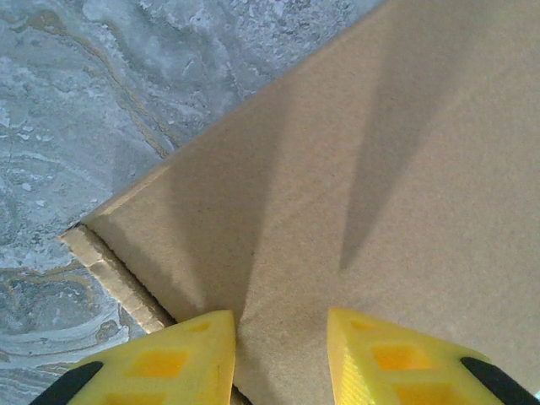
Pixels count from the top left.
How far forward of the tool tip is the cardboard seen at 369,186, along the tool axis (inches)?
Close to 0.8 in.
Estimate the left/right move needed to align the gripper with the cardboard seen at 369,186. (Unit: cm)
Looks like 2.6 cm to the right.
